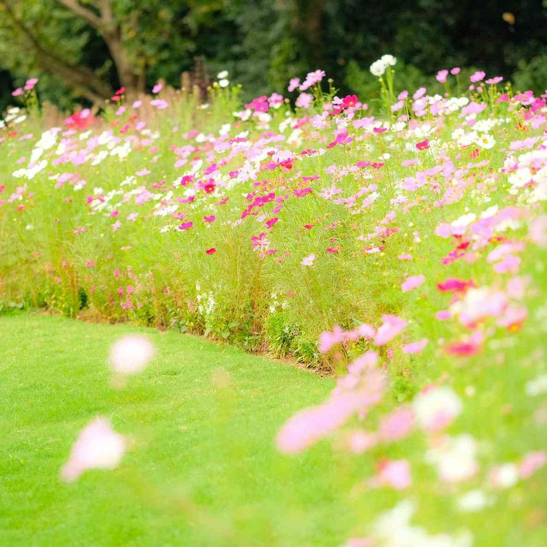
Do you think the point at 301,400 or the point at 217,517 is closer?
the point at 217,517

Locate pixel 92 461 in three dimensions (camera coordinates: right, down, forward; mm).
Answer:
(-374, 389, 3391)

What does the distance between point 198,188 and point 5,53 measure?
23.8 meters

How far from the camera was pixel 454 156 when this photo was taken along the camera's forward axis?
9.84 meters

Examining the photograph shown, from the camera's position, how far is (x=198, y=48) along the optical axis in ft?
122

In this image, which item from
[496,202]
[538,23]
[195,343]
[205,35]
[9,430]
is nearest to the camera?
[496,202]

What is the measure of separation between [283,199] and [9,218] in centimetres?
599

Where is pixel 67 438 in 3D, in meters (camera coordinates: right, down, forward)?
(-1.01, 0.81, 8.07)

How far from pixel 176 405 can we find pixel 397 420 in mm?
5471

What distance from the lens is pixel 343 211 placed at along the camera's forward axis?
9.91 meters

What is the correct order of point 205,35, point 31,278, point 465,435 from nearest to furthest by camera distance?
point 465,435
point 31,278
point 205,35

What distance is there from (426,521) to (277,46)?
2694cm

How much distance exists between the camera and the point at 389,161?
1047 cm

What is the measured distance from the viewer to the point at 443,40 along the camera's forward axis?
31.2 meters

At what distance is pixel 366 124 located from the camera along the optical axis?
9898 mm

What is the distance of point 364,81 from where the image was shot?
94.2 feet

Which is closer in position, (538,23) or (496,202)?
(496,202)

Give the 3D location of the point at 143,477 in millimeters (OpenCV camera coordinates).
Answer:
(-531, 833, 6711)

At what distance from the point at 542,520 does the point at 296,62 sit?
26.8 m

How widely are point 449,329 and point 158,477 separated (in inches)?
70.6

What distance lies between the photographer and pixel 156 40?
34.7 m

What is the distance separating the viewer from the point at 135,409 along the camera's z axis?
866 cm

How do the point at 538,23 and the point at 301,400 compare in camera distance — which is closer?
the point at 301,400
